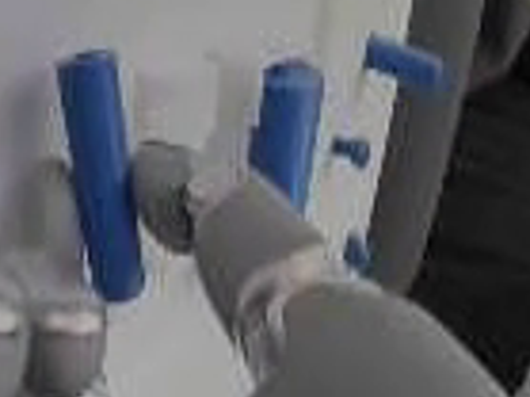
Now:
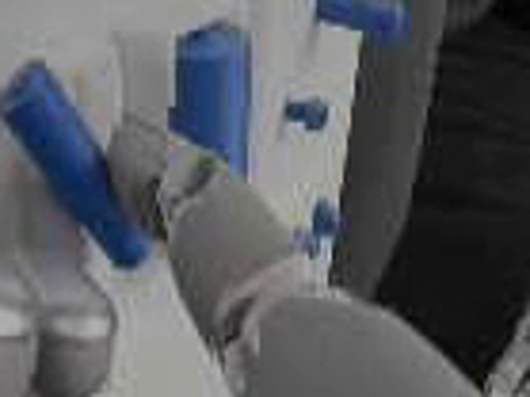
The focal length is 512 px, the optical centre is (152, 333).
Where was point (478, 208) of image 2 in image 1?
[490, 263]
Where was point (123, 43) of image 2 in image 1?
[214, 67]
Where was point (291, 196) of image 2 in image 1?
[329, 226]
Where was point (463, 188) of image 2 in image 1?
[476, 243]
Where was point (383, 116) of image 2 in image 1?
[409, 163]
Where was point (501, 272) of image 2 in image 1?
[509, 328]
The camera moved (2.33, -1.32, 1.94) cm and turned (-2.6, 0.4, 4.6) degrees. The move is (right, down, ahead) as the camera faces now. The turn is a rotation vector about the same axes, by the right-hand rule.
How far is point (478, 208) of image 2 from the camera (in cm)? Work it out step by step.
Same point in image 1: (490, 263)
Lens distortion: too large to triangulate
Depth ~ 128.9 cm
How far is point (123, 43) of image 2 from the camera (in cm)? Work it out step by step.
Same point in image 1: (214, 67)
Lens distortion: too large to triangulate
Depth ~ 14.9 cm
